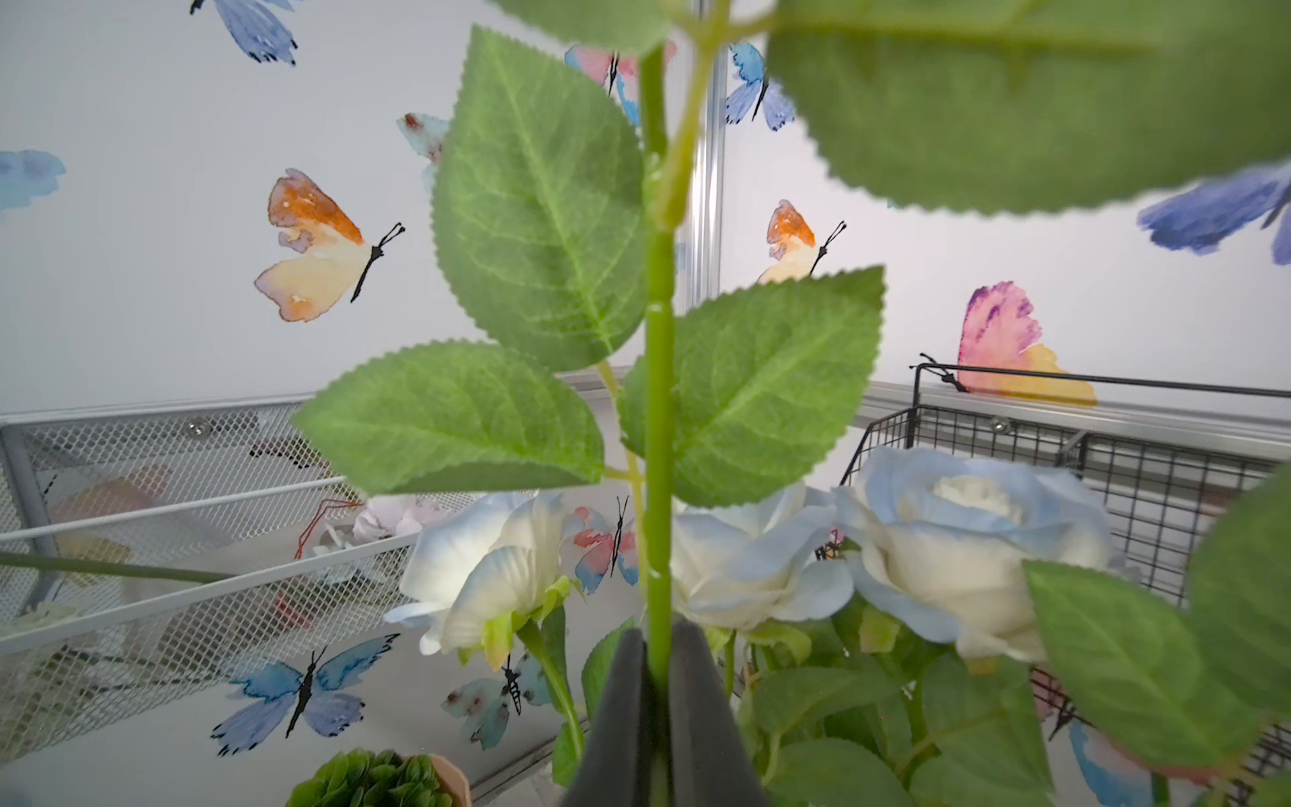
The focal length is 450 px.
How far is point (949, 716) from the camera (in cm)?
15.0
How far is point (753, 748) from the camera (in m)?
0.159
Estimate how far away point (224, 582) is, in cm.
21.4
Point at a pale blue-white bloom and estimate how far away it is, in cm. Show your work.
Position in the image: (948, 519)
Edges: (955, 643), (984, 459)
Apparent size = √((984 - 955)² + (643 - 459)²) = 186 px
Physical size ≈ 6.0 cm
Distance = focal length × physical size / apparent size = 450 × 6.0 / 186 = 14.5 cm
